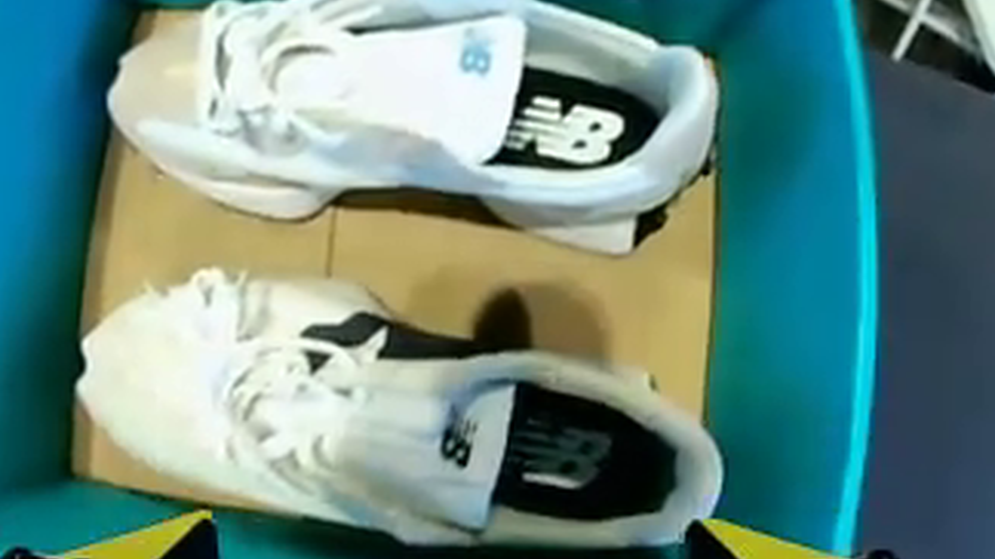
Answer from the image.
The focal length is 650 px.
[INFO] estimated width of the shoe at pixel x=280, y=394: 78 mm
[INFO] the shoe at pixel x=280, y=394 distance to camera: 233 mm
